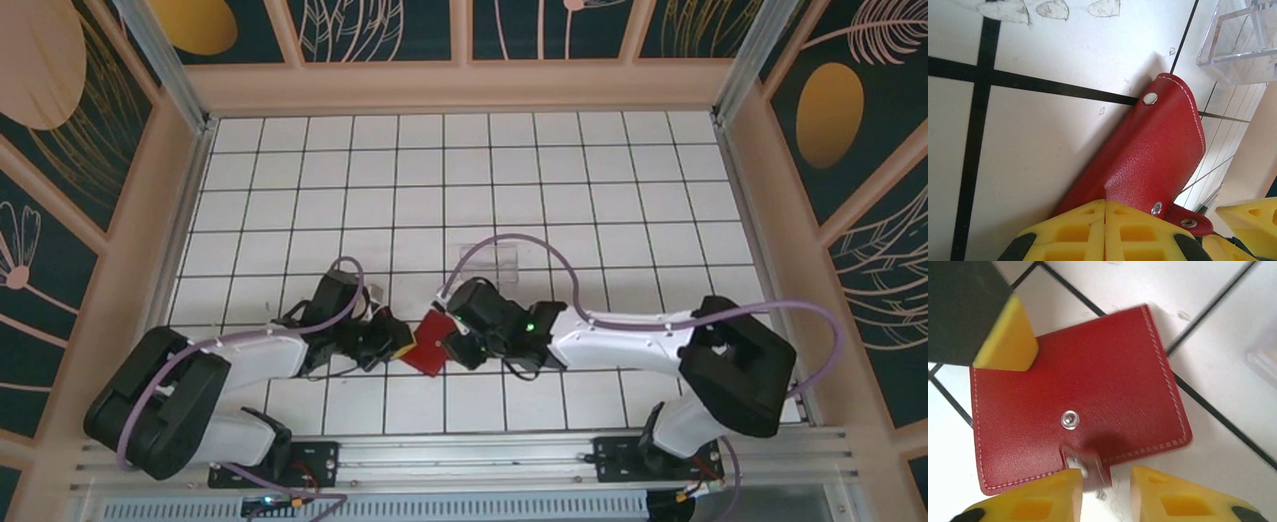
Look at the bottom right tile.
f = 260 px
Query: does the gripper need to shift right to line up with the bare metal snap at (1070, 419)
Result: No
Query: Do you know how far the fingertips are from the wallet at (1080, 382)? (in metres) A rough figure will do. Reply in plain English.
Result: 0.05 metres from the fingertips.
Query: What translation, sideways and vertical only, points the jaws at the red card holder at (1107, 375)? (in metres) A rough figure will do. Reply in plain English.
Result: Adjust 0.00 metres to the right and 0.02 metres up.
